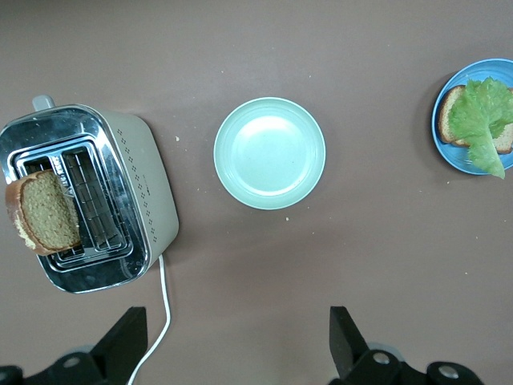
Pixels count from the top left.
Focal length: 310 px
Prompt: Without any mirroring error, which side of the gripper does the toaster show up on in the camera image, left or right?
Response: left

Prompt: Suppose the gripper grabbed at its current spot and missed the toaster; from the camera's view, was the toaster to the right or left of the miss?
Response: left

